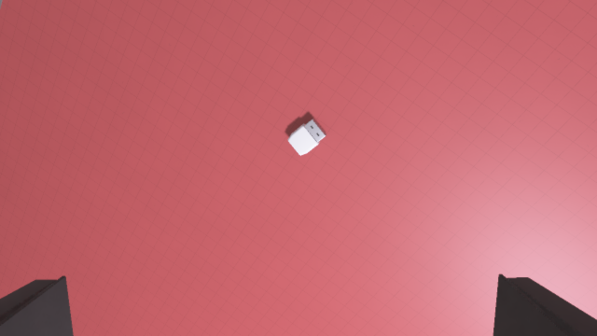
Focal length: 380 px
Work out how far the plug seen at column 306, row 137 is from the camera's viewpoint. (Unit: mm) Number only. 338
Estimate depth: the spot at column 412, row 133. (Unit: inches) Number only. 12.8
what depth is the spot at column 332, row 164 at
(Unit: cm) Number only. 35.0
